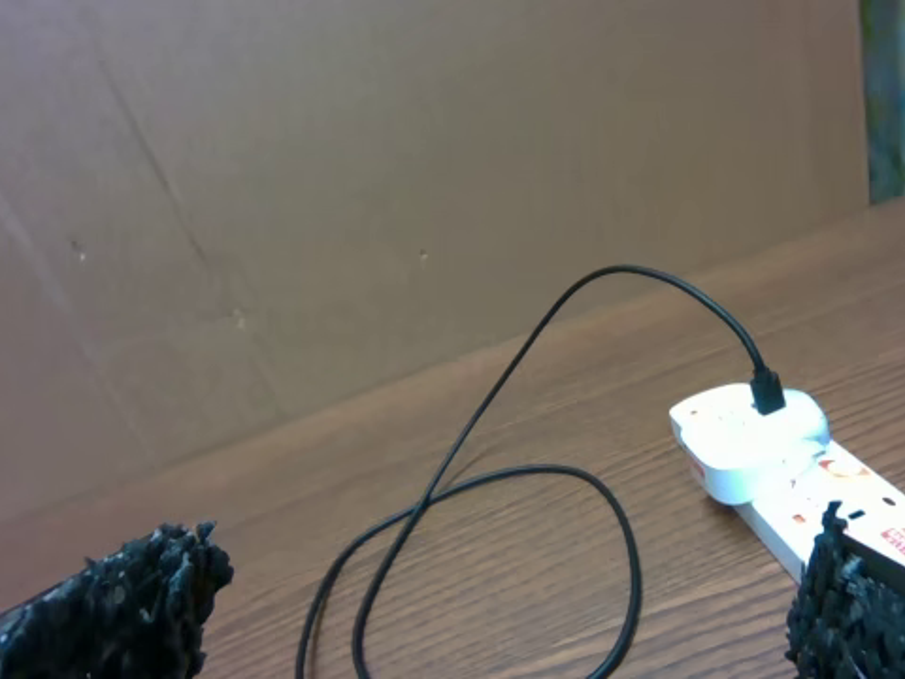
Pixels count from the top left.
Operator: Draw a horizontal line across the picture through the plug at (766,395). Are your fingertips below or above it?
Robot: below
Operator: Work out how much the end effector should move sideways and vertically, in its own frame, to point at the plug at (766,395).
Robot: right by 5.0 in, down by 3.2 in
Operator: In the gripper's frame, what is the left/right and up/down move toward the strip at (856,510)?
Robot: right by 6.3 in, down by 4.7 in
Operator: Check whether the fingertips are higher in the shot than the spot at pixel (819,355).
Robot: no
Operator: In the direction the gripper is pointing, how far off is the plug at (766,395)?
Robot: 7.7 in
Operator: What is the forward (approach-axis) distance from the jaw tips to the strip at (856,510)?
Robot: 6.0 in
